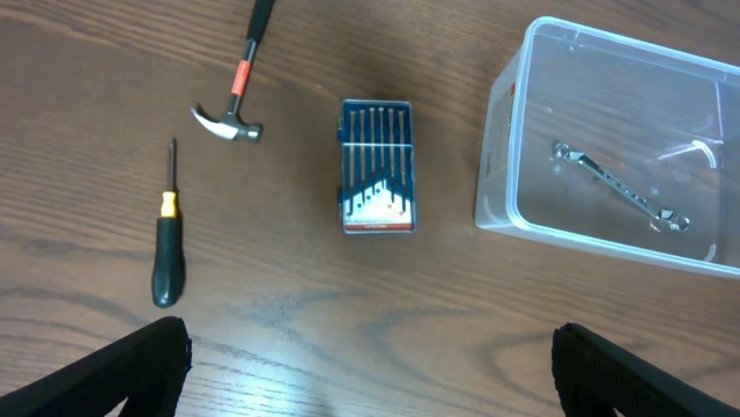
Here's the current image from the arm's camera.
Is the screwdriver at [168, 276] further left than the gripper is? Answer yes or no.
Yes
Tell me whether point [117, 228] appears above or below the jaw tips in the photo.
Above
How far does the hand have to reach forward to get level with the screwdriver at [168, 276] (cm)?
Approximately 18.8 centimetres
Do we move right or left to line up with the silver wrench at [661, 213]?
Right
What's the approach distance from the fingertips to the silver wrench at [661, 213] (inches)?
Approximately 11.6 inches
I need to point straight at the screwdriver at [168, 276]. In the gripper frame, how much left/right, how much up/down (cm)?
Left: 17.4 centimetres, down: 11.9 centimetres
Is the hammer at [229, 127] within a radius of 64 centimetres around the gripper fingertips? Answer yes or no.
Yes
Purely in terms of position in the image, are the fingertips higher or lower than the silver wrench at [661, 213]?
Lower
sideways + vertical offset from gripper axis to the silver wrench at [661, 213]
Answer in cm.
Right: 31.7 centimetres, down: 11.2 centimetres
